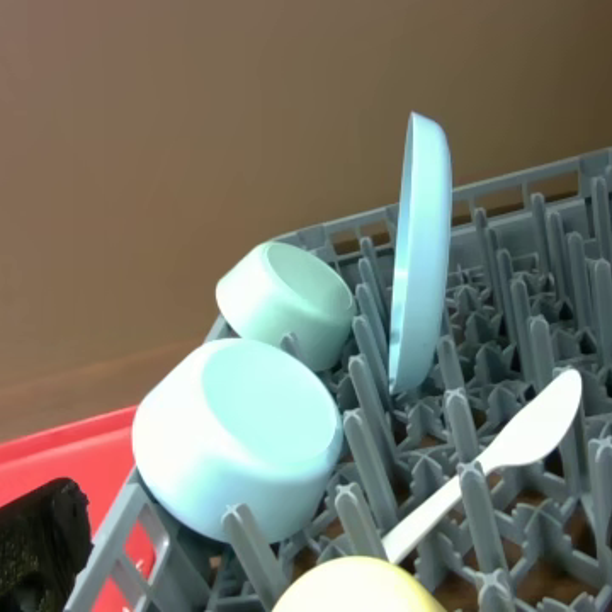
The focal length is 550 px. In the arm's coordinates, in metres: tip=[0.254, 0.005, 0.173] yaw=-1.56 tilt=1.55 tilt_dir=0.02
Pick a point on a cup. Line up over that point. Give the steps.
Cup: pixel (238, 424)
Spot straight below the gripper: below the picture
Gap right in the picture ≈ -0.082 m
Gap up in the picture ≈ 0.152 m
Picture right, in the arm's axes = (cos(yaw), sin(yaw)) = (cos(-1.56), sin(-1.56)) = (0.011, -1.000)
Picture up, in the arm's axes = (-sin(yaw), cos(yaw)) = (1.000, 0.011)
Move = gap right × picture right + gap up × picture up = -0.082 × (0.011, -1.000) + 0.152 × (1.000, 0.011) = (0.151, 0.084) m
New position = tip + move = (0.254, 0.005) + (0.151, 0.084) = (0.405, 0.089) m
Distance to move = √(0.151² + 0.084²) = 0.173 m
Lined up before moving (within 0.02 m)? 0.173 ≥ 0.02, so no
